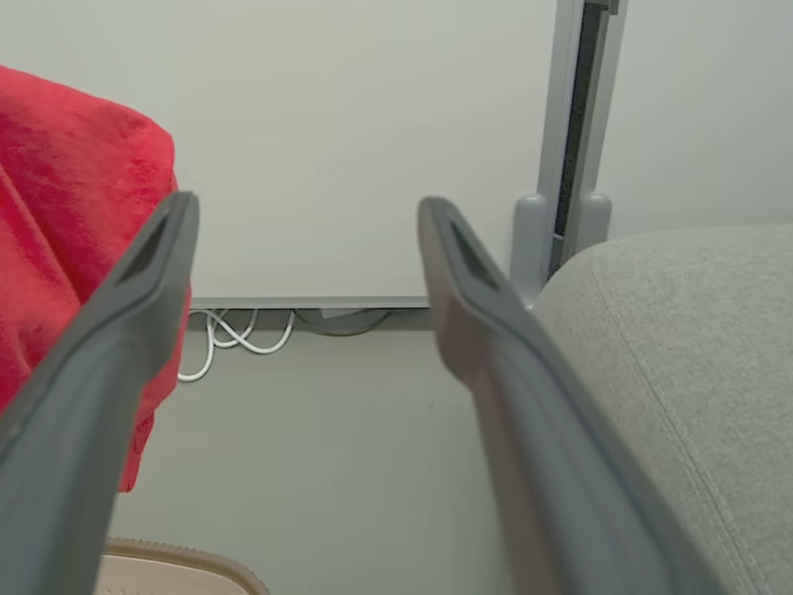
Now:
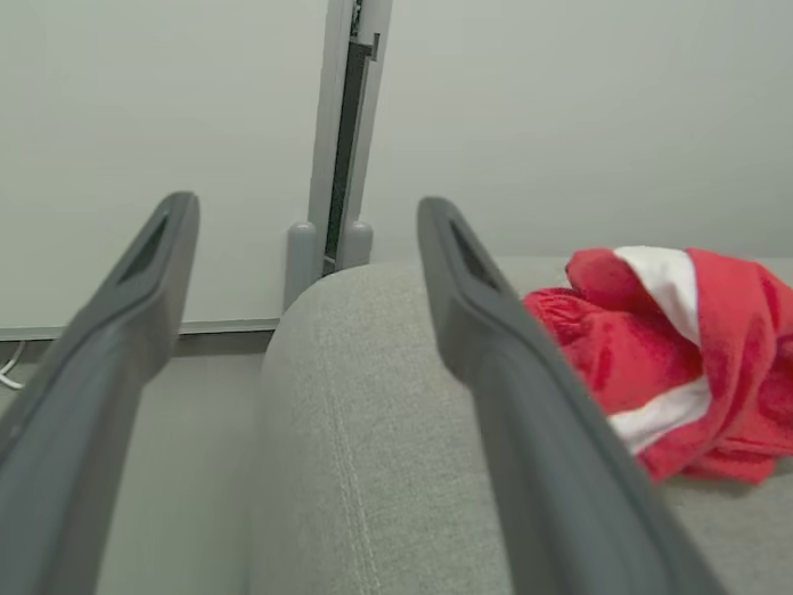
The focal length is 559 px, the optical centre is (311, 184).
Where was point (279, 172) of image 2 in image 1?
[507, 143]
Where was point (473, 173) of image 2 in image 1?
[732, 135]
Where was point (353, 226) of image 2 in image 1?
[589, 197]
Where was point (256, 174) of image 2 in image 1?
[483, 147]
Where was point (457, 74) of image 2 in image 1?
[714, 22]
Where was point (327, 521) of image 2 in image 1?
[669, 493]
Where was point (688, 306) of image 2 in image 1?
out of view
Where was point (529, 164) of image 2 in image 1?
out of view
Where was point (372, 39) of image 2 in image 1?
out of view
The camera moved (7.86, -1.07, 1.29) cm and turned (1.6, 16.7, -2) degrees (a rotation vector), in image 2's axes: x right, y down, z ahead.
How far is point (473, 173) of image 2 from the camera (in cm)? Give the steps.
Same point in image 1: (732, 135)
Lens distortion: too large to triangulate
Depth by eye: about 77.9 cm
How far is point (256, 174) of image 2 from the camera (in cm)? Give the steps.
Same point in image 1: (483, 147)
Lens distortion: small
With the camera's turn undone = (483, 147) rotated by (-1.6, -16.7, 2) degrees = (316, 167)
Shift in x = 316 - 256 = 60 px
Pixels from centre = 316 - 311 = 5 px
Depth = (focal length * move right - pixels from centre * move ahead) / shift = (559 * 7.86 - 5 * 1.29) / 60 = (4393.74 - 6.45) / 60 = 4387.29 / 60 = 73.1 cm
